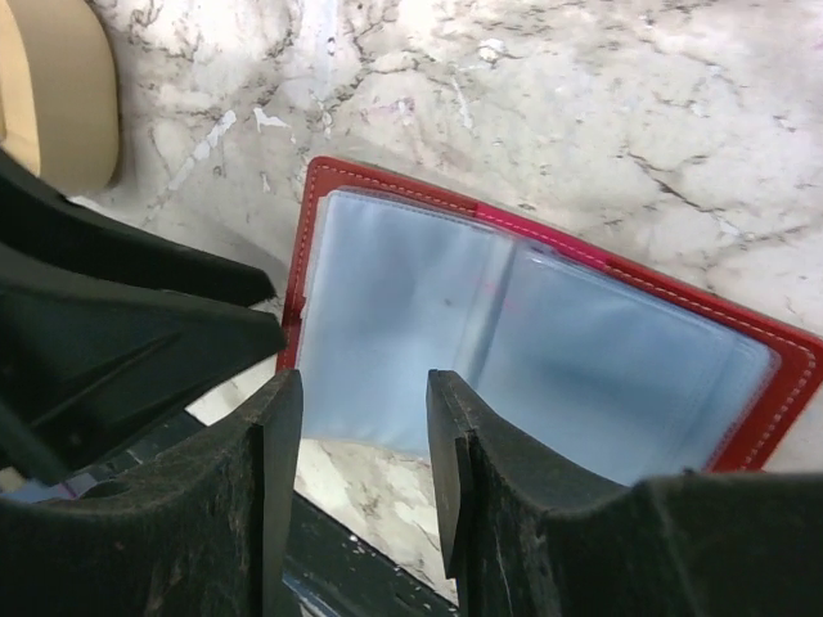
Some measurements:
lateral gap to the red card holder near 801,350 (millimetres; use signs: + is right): 108
